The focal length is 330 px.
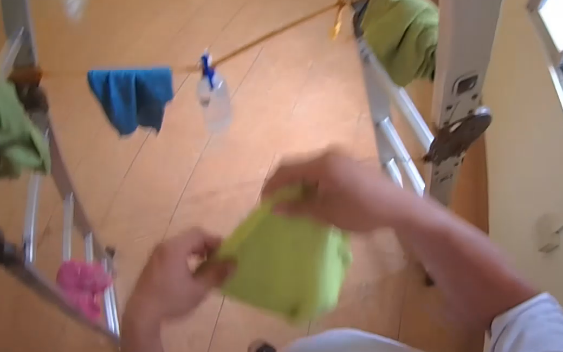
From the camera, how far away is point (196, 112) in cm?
201.7

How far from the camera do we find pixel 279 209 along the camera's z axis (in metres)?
0.332

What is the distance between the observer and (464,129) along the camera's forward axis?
430 millimetres

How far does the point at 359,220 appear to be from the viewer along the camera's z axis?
303 mm

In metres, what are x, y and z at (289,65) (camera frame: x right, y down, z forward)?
(0.039, -0.775, 2.263)

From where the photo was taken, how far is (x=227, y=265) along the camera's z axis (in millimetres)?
366

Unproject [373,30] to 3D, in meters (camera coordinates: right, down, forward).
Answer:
(0.117, -0.194, 0.401)

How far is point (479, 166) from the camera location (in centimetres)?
175.8

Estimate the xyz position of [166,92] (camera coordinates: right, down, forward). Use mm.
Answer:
(-246, -167, 653)

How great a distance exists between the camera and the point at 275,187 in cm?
32.2

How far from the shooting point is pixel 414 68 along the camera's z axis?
370 mm

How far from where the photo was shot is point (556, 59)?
1.015m
